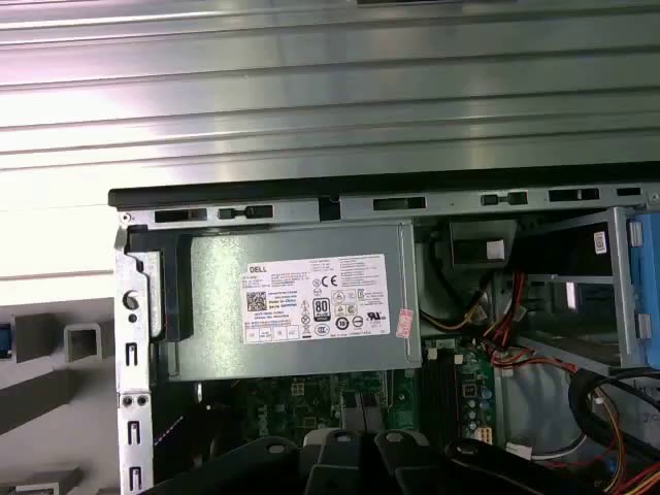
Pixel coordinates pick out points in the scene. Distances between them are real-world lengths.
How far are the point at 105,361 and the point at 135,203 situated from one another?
225 millimetres

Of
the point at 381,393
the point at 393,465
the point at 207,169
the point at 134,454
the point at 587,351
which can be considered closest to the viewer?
the point at 393,465

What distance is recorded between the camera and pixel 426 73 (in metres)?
0.383

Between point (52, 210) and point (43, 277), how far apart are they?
0.205ft

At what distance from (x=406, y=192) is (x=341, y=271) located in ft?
0.174

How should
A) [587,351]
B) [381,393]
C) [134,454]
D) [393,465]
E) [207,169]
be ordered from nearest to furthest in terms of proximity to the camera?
[393,465] < [134,454] < [587,351] < [381,393] < [207,169]

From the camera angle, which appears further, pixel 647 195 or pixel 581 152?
pixel 581 152

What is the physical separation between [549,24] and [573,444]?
1.288 feet

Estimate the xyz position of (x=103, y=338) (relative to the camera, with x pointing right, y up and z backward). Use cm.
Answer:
(-18.5, -7.0, -33.0)

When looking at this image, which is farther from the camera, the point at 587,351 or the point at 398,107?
the point at 398,107

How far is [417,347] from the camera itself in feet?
0.706

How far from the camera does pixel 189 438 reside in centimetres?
24.3

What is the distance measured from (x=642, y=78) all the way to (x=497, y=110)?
144 millimetres

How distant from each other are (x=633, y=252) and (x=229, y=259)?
0.214m

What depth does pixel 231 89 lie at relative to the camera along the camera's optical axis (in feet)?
1.251

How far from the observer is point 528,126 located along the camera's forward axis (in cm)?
38.2

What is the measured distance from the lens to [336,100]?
0.381m

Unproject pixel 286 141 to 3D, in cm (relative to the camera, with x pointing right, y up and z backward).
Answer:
(-4.1, 10.3, -37.9)

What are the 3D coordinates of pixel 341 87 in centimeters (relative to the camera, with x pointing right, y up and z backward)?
(1.1, 15.5, -38.2)

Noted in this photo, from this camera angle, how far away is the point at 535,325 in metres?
0.353

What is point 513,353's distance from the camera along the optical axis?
0.348 m

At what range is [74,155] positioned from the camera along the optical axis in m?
0.378

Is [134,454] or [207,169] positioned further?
[207,169]
